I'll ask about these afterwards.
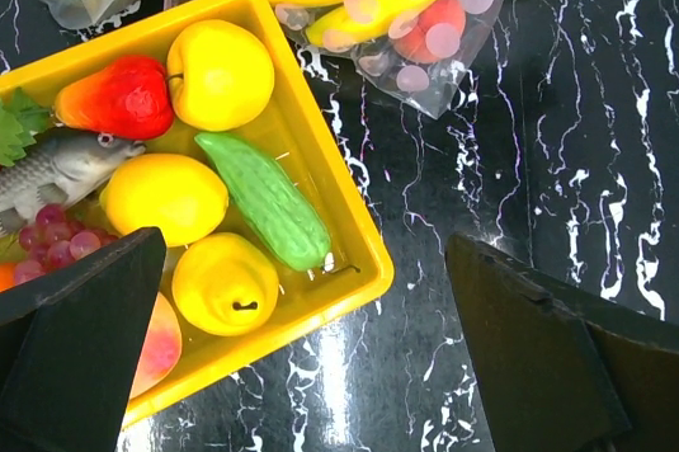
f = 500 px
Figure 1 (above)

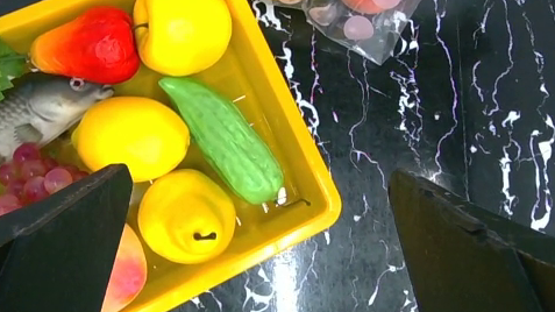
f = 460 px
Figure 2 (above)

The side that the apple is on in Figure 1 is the left.
